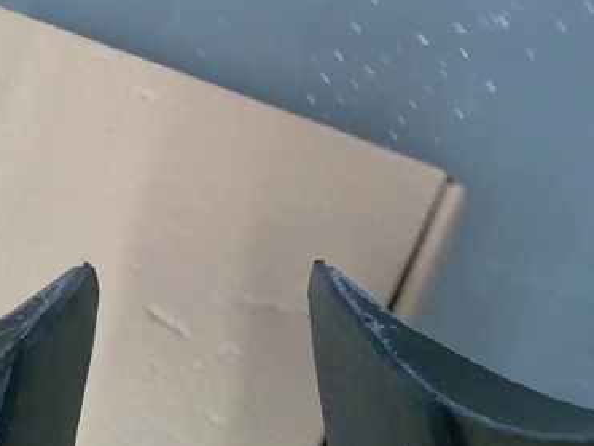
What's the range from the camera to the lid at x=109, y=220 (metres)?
0.239 m.
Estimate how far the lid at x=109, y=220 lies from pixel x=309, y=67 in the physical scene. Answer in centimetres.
12.1 cm.
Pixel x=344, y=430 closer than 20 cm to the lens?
Yes.
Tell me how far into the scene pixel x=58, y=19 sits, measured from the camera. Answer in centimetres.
33.5 cm.
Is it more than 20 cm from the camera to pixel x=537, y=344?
Yes.
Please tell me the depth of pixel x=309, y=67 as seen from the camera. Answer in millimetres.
294 mm.
